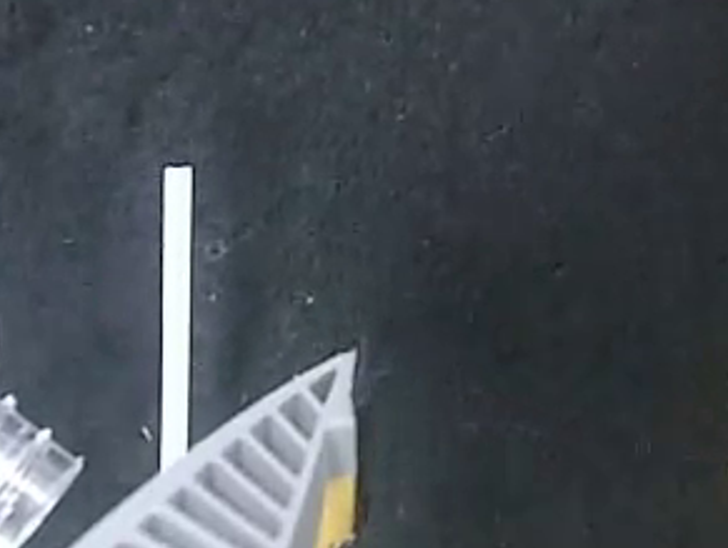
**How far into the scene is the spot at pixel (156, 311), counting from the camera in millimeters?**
176 mm

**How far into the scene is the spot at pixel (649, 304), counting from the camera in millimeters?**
181 mm

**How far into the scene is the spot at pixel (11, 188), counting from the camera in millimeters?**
174 mm

